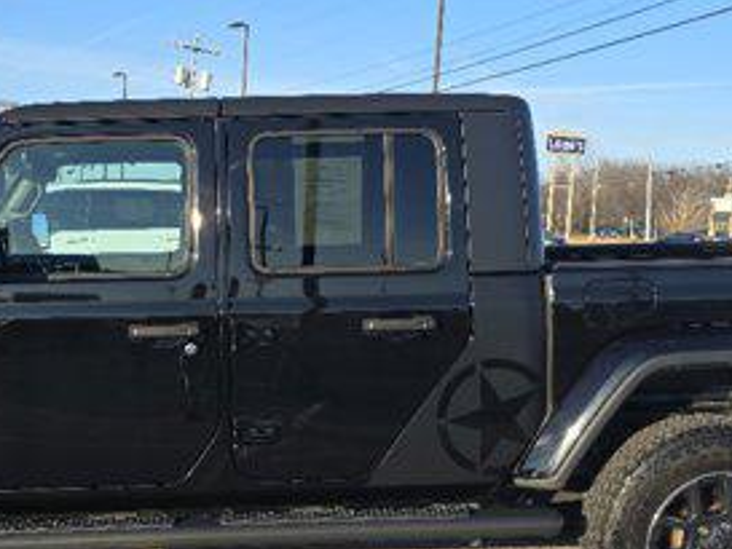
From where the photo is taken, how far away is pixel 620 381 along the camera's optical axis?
13.3 ft

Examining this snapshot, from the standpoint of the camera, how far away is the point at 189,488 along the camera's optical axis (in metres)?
3.96

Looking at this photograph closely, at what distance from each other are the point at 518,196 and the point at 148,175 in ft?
4.39

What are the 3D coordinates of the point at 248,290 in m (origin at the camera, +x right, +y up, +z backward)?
(-0.41, -0.06, -3.93)

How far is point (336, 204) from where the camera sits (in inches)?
161

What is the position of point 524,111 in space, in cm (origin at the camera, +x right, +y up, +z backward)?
(57, 60, -433)

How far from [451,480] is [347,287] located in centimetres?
81

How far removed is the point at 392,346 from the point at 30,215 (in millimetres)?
1369

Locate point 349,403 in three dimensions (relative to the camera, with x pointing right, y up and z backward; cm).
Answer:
(-6, -45, -398)

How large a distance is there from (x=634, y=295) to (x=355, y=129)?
1.15 meters

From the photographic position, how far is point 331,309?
3.96m

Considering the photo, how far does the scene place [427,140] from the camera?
13.7 ft

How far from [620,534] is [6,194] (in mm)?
2471

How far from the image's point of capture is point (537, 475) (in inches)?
161

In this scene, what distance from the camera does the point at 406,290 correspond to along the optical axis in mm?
4043

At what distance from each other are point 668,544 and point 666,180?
75.5 m

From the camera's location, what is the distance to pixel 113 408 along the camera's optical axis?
151 inches

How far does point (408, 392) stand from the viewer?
159 inches
